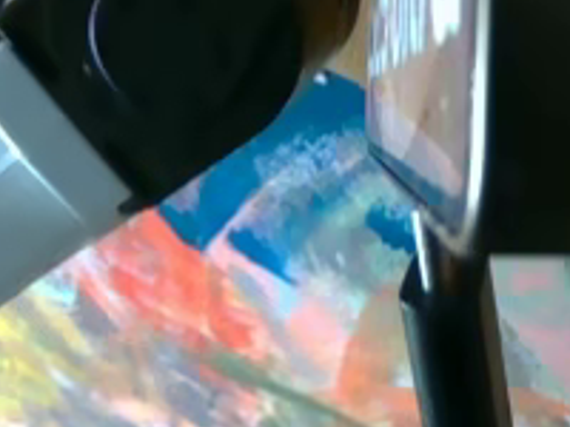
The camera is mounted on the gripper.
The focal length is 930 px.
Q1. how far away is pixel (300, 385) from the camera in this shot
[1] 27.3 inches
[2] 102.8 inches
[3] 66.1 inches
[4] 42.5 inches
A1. 4

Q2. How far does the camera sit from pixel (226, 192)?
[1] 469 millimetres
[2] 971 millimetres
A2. 2

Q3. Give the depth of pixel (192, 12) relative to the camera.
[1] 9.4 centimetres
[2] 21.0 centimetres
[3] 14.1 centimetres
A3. 2

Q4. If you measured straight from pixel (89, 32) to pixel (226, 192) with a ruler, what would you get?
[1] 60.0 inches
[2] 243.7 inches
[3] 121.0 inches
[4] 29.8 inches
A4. 4

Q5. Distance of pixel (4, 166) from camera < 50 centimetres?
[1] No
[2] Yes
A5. 2

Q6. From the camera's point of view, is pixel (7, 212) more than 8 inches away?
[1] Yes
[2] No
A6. 1

